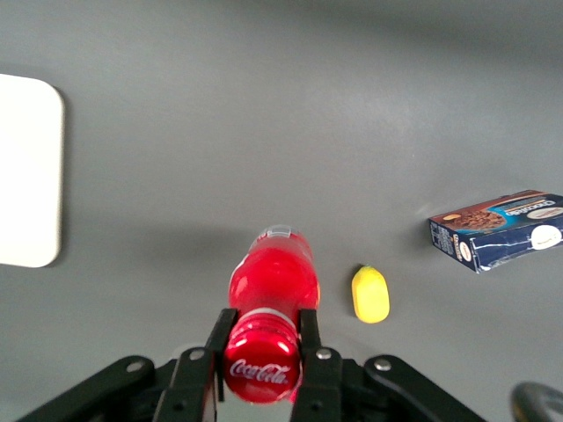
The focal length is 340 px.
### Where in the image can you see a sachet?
Not visible.

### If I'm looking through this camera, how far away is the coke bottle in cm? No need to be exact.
Around 16 centimeters.

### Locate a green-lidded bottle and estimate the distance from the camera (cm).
No green-lidded bottle in this image.

